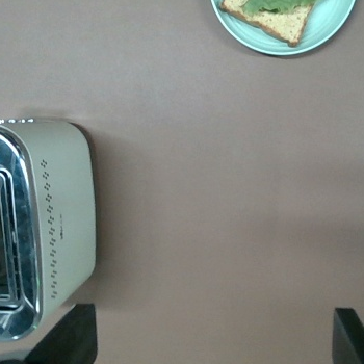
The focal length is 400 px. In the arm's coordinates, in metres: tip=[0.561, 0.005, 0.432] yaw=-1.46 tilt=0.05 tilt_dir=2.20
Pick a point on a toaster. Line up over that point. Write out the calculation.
Toaster: at (3, 223)
Going straight down, the gripper lands at: (247, 185)
Error right in the picture ≈ -0.262 m
Error up in the picture ≈ -0.016 m
Picture right, in the arm's axes = (cos(yaw), sin(yaw)) = (cos(-1.46), sin(-1.46)) = (0.111, -0.994)
Picture up, in the arm's axes = (-sin(yaw), cos(yaw)) = (0.994, 0.111)
Move = error right × picture right + error up × picture up = -0.262 × (0.111, -0.994) + (-0.016) × (0.994, 0.111) = (-0.045, 0.259) m
Goal = tip + move = (0.561, 0.005) + (-0.045, 0.259) = (0.516, 0.264) m
Distance to move = √((-0.045)² + 0.259²) = 0.263 m
Already lined up (within 0.02 m)? 0.263 ≥ 0.02, so no
